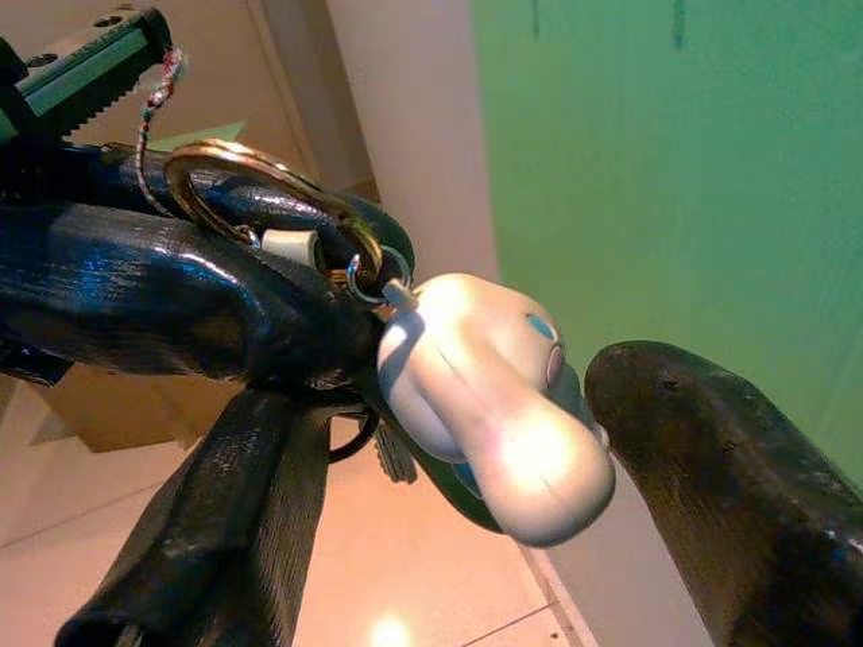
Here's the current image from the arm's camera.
If the wrist turned the camera away from the green board at pixel <676, 140>, would it be turning right or left?
A: right
B: left
=> B
On a centred gripper, which side is a bumper pad against the green board at pixel <676, 140> least needed, left or right?
A: right
B: left
=> B
